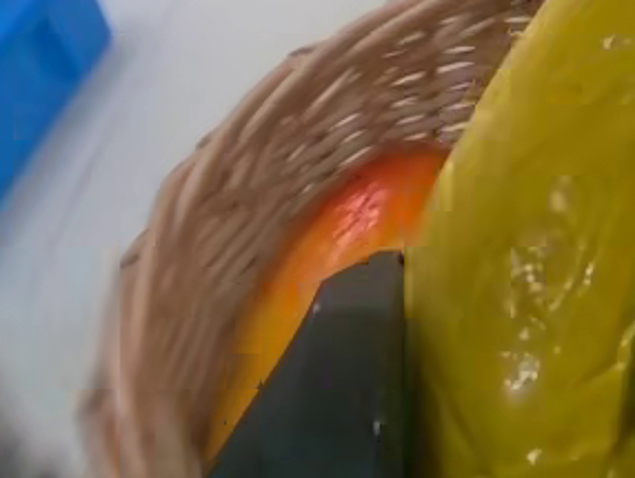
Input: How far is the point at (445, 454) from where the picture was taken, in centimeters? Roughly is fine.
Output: 7
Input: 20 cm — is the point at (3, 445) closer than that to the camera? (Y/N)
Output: Y.
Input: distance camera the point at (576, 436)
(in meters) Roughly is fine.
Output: 0.07
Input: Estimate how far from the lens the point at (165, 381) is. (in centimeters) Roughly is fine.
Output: 19
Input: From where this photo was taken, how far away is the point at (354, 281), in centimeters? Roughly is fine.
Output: 8
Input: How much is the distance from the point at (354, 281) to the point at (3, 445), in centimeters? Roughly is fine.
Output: 4
